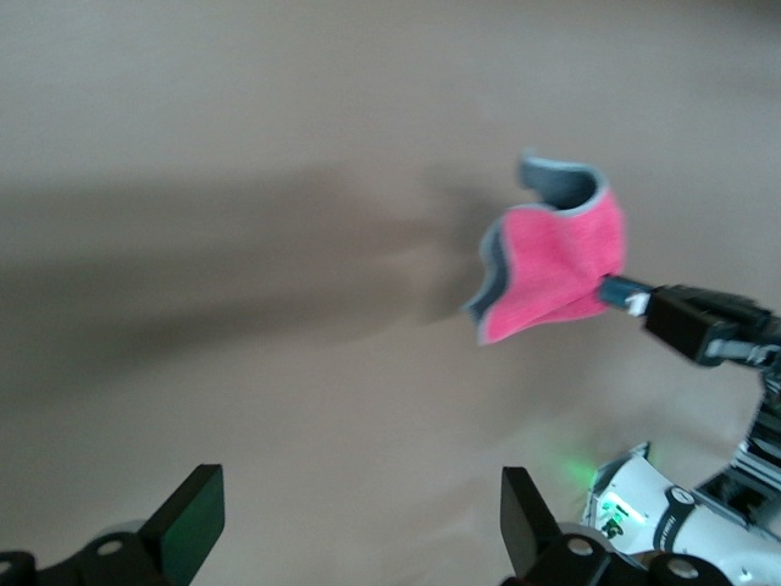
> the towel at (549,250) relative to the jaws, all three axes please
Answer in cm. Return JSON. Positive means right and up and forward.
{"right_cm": 15.6, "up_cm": 8.2, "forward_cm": 28.8}
